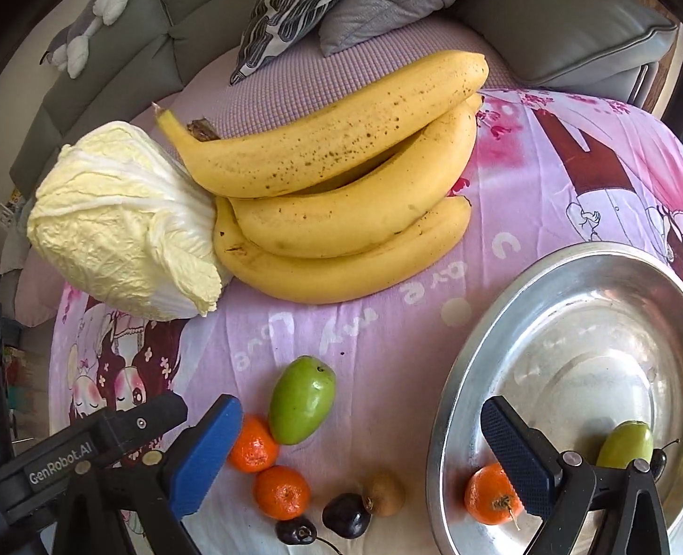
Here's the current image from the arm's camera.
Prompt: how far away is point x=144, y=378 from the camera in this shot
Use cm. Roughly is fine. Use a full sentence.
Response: Point x=144, y=378 lies at roughly 23 cm from the camera.

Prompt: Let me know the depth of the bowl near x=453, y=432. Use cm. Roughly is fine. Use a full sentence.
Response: The bowl near x=453, y=432 sits 12 cm from the camera.

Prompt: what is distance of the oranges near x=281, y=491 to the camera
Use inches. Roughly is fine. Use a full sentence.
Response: Relative to the camera, the oranges near x=281, y=491 sits at a depth of 5 in.

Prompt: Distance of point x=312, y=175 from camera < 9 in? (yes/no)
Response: yes

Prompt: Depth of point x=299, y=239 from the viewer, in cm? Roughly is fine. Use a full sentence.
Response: The depth of point x=299, y=239 is 16 cm.

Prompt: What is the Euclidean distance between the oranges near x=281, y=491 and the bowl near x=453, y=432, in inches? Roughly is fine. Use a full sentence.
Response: The oranges near x=281, y=491 and the bowl near x=453, y=432 are 4 in apart.

